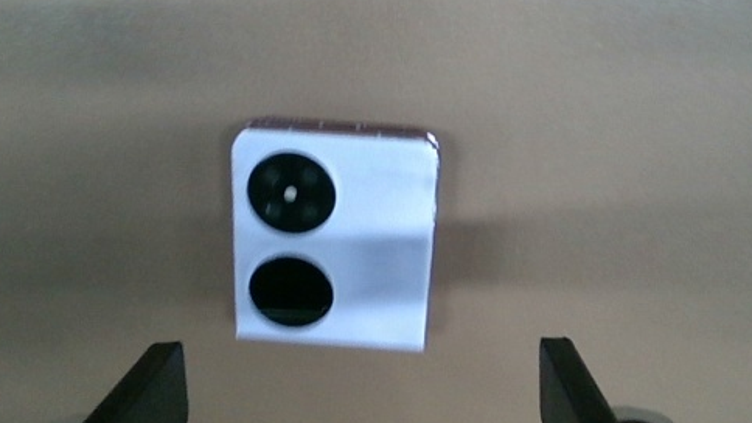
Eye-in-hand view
Hey, is the hand aimed at the pale lavender phone located at [369, 224] to within about 0.01 m?

no

How deep is the pale lavender phone located at [369, 224] relative to the fingertips, in the gripper's pointing direction? [meters]

0.053

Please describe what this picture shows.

A pale object resembling a folded flip phone, with two black circles on its face, lies on a plain tan surface, while the dark tips of a gripper appear at the bottom edge.

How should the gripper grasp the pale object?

Gently, by its opposite side edges.

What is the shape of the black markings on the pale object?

Round.

